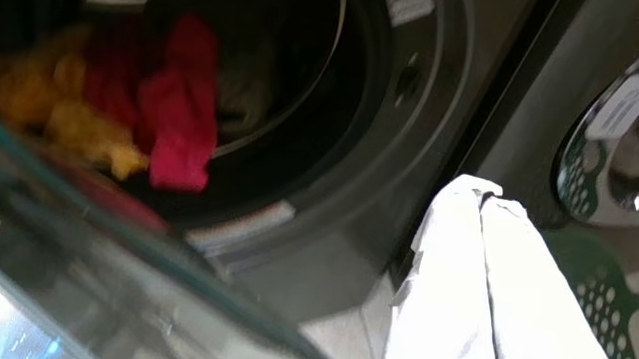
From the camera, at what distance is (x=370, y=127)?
2.245 feet

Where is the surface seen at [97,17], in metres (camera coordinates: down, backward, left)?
(-0.232, -0.985, 0.314)

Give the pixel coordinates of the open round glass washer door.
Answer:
(103, 337)

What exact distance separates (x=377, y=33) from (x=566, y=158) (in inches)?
11.84

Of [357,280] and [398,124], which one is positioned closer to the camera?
[398,124]

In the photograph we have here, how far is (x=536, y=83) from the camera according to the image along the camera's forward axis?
2.050 feet

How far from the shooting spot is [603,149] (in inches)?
27.56

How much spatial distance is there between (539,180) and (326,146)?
11.13 inches

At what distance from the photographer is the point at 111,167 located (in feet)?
2.437

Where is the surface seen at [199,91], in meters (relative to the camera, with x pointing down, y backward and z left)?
(-0.106, -0.801, 0.141)

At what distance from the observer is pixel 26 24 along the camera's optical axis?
925 mm

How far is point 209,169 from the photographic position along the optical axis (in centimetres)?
77.8

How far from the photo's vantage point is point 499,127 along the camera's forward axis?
69.8cm

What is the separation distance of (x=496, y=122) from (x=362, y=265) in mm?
327

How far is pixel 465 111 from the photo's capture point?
0.658m

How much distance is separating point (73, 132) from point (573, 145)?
1.899ft
